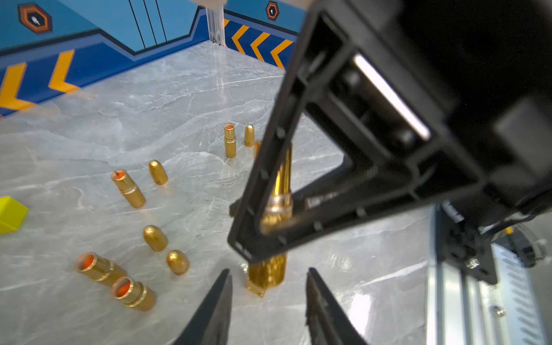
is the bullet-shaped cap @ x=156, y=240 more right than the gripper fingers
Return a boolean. False
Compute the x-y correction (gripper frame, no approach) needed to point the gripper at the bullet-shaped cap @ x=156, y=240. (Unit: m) 0.132 metres to the left / 0.082 metres down.
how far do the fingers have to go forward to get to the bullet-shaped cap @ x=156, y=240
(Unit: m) Approximately 0.103 metres.
